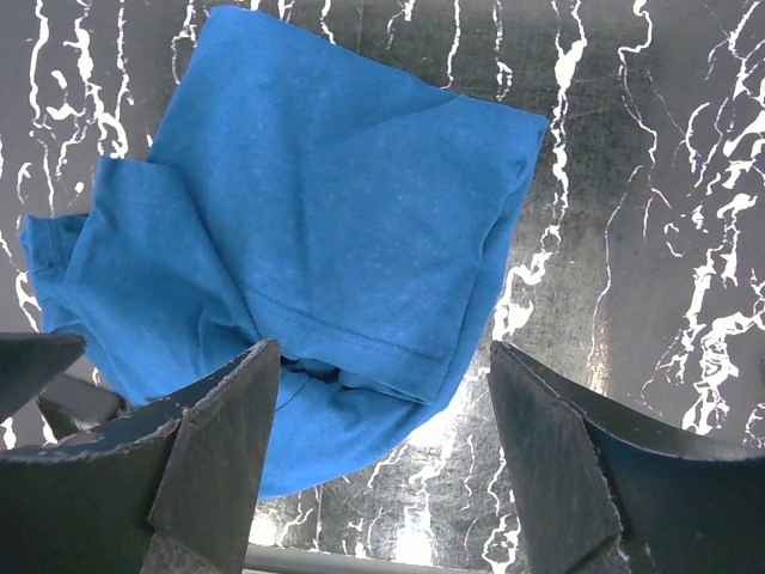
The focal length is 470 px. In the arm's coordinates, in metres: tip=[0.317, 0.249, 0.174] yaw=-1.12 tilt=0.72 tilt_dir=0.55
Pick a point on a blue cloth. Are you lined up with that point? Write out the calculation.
Blue cloth: pixel (323, 202)
Where the gripper would land if lowered straight down: (403, 294)
Gap right in the image: about -0.046 m
Gap up in the image: about 0.052 m
Image right, in the arm's axes = (cos(yaw), sin(yaw)) = (cos(-1.12), sin(-1.12)) = (0.436, -0.900)
Image up, in the arm's axes = (-sin(yaw), cos(yaw)) = (0.900, 0.436)
Move = gap right * image right + gap up * image up = -0.046 * (0.436, -0.900) + 0.052 * (0.900, 0.436) = (0.027, 0.064) m
New position = tip + move = (0.317, 0.249) + (0.027, 0.064) = (0.344, 0.313) m
Length of the move = sqrt(0.027^2 + 0.064^2) = 0.069 m
Lined up (within 0.02 m)? 0.069 >= 0.02, so no
